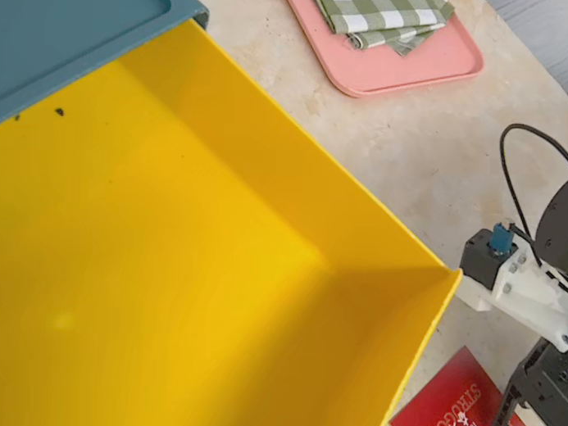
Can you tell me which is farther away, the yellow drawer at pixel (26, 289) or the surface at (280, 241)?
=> The surface at (280, 241), by depth.
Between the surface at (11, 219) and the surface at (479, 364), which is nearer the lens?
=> Closer: the surface at (11, 219)
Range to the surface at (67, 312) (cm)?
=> 23.6 centimeters or so.
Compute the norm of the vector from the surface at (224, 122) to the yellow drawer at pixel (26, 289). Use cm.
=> Around 10.6 centimeters.
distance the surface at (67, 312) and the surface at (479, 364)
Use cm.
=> Around 34.1 centimeters.
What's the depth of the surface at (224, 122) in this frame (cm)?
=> Somewhere near 26.0 centimeters.
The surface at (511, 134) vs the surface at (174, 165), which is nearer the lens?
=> Pretty sure it's the surface at (174, 165).
